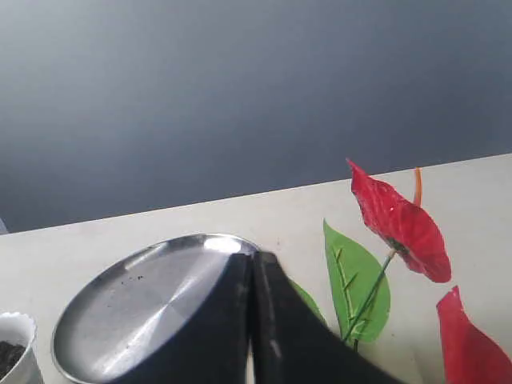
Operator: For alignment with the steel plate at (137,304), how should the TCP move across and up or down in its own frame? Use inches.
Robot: 5.3 to the left; 9.2 down
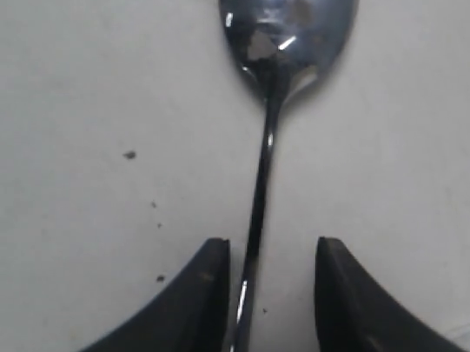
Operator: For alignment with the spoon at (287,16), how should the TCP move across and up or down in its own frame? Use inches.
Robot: 0.1 to the right; 2.6 up
